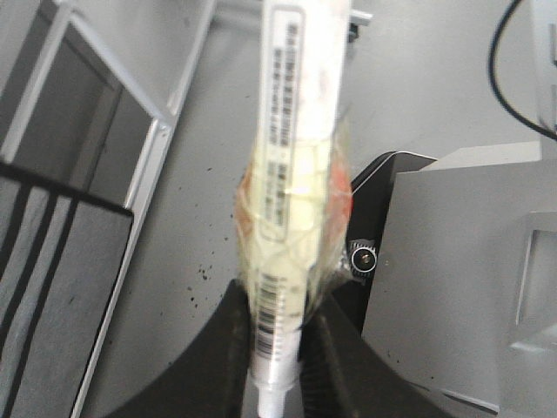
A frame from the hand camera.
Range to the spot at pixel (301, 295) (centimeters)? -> 9.5 centimetres
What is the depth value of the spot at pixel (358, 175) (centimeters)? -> 99.1 centimetres
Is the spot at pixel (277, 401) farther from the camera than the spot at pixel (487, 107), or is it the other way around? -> the spot at pixel (487, 107)
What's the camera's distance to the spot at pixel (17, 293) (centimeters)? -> 36.9 centimetres
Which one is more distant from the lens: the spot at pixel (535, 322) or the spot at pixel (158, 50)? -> the spot at pixel (158, 50)
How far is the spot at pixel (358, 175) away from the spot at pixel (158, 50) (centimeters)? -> 57.1 centimetres
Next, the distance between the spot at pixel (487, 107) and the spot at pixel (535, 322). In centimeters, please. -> 76.8 centimetres
